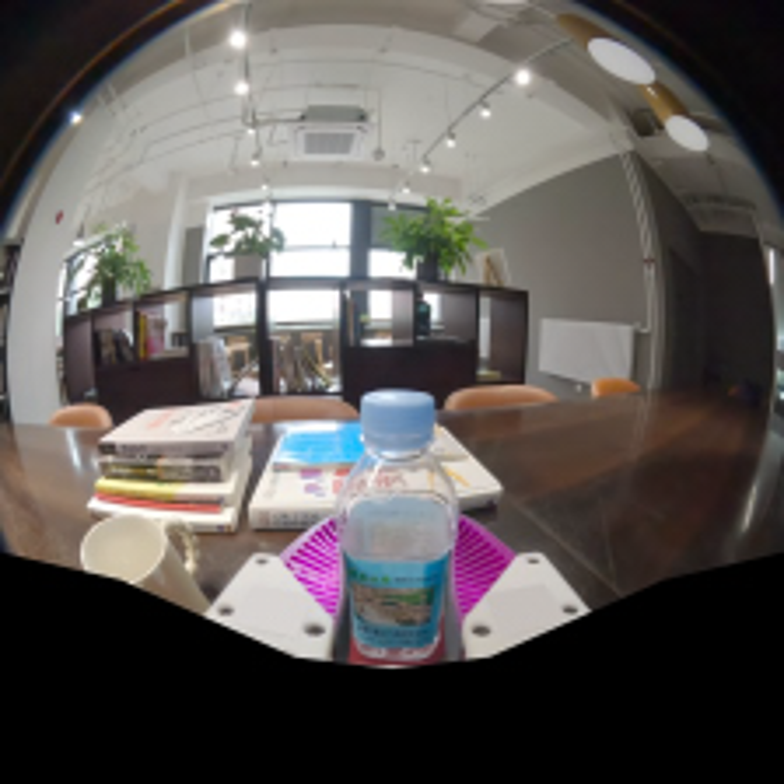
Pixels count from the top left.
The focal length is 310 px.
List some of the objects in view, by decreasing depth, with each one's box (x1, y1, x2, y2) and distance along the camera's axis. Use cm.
white radiator: [539, 318, 637, 382]; 310.4 cm
green potted plant: [382, 200, 486, 280]; 152.0 cm
dark wooden bookshelf: [63, 276, 528, 424]; 143.6 cm
green potted plant: [210, 210, 284, 276]; 141.6 cm
orange chair: [592, 378, 640, 399]; 94.8 cm
orange chair: [444, 385, 556, 410]; 82.1 cm
orange chair: [252, 396, 360, 424]; 70.4 cm
book: [270, 420, 469, 472]; 43.6 cm
book: [98, 399, 256, 458]; 33.5 cm
book: [248, 427, 504, 528]; 30.2 cm
book: [98, 438, 252, 483]; 29.7 cm
book: [88, 462, 252, 532]; 26.7 cm
book: [94, 452, 252, 504]; 25.4 cm

